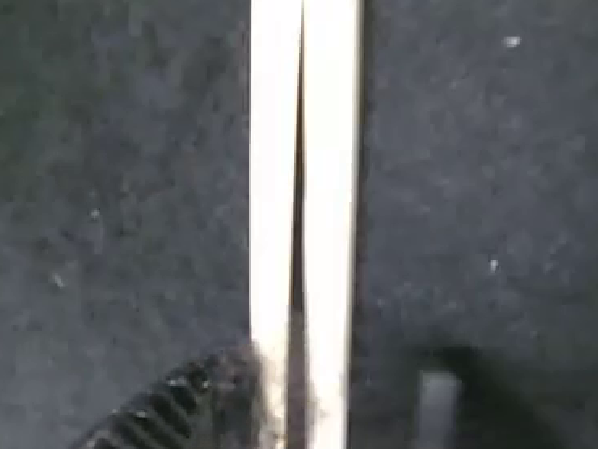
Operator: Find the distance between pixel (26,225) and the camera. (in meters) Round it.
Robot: approximately 0.11 m
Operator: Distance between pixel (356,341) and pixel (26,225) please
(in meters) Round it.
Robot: approximately 0.06 m
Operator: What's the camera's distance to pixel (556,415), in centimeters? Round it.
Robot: approximately 12 cm
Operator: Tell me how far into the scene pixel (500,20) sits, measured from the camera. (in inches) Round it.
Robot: approximately 4 in
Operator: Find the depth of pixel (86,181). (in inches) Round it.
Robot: approximately 4 in
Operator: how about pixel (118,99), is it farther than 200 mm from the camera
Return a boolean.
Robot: false
